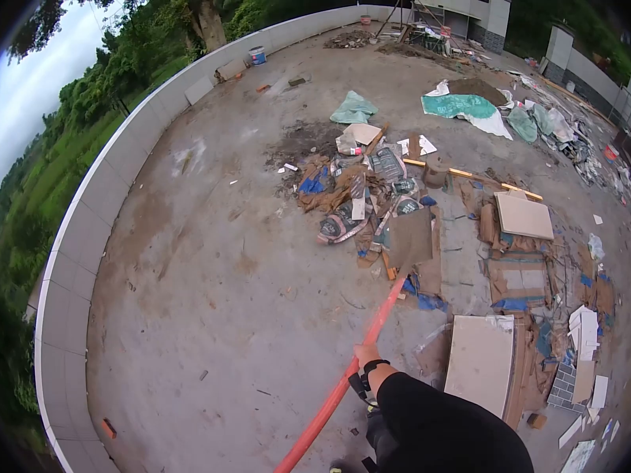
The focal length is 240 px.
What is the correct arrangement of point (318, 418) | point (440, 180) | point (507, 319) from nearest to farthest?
point (318, 418) → point (507, 319) → point (440, 180)

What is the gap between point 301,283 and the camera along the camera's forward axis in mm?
1510

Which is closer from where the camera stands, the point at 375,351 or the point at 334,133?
the point at 375,351

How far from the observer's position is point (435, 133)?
6.695 feet

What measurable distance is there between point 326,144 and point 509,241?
1741 mm

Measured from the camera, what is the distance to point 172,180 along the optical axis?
7.712ft

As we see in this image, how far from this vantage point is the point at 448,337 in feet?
3.776

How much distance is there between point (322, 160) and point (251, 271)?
107.6cm

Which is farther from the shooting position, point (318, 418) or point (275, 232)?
point (275, 232)

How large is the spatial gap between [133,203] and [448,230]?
3286mm

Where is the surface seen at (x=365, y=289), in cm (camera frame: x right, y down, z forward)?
(29.8, 32.2, 141.4)

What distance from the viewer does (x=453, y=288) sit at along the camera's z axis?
131.0cm

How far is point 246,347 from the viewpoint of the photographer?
1361 millimetres

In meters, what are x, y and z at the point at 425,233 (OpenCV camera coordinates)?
(0.509, -0.017, 1.047)

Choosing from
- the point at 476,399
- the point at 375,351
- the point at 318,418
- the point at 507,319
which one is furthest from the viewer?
the point at 507,319

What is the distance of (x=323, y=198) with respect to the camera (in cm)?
177.9

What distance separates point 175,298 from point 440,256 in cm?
193.4

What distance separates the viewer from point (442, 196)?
5.514 ft

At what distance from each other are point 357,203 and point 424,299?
2.403 ft

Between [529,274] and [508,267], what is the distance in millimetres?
237

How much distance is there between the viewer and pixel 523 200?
145.3 cm

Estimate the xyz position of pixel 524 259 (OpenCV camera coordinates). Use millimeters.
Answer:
(1560, 166, 1304)

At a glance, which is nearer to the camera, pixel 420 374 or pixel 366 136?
pixel 420 374
